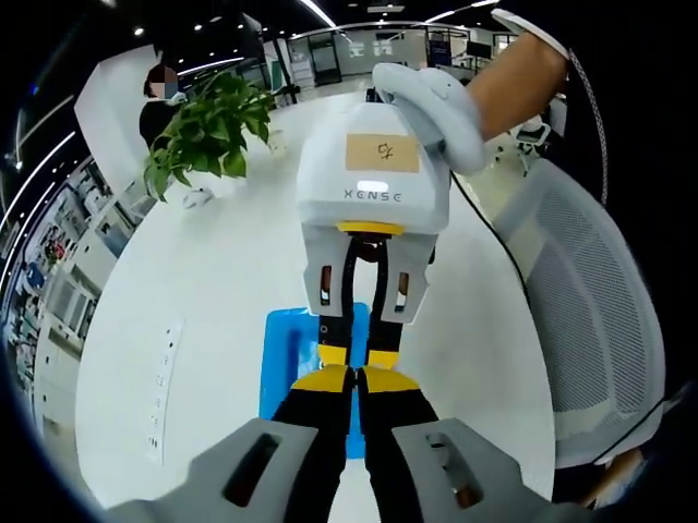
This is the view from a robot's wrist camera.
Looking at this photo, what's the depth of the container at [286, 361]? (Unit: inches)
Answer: About 10.4 inches.
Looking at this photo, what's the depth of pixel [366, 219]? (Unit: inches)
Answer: About 3.2 inches.
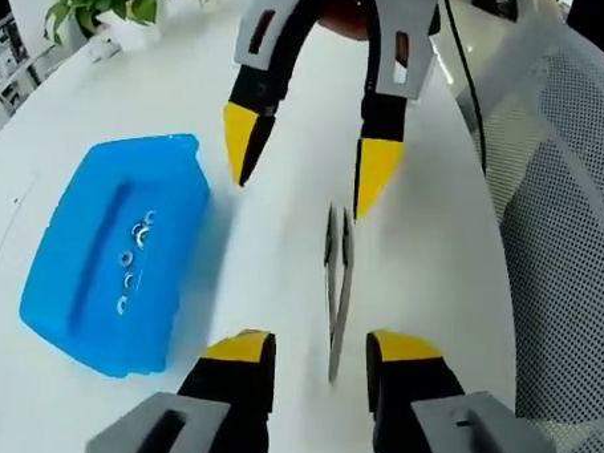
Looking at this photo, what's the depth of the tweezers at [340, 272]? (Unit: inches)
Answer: About 7.1 inches.
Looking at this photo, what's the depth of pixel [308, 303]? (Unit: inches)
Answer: About 6.7 inches.
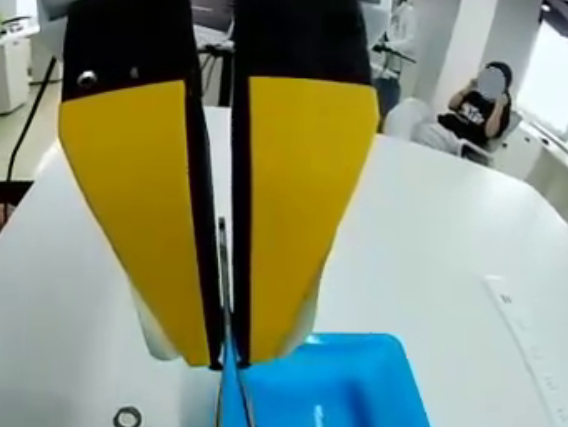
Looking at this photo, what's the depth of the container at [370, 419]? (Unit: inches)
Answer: About 8.2 inches.
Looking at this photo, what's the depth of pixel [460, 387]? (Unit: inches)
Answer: About 10.1 inches.
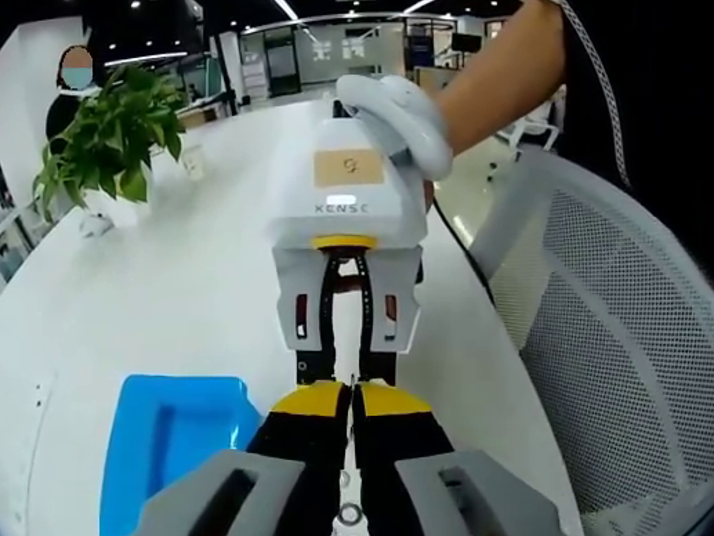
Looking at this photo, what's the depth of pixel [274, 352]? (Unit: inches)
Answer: About 10.5 inches.
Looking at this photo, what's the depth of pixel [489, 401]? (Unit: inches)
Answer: About 8.3 inches.
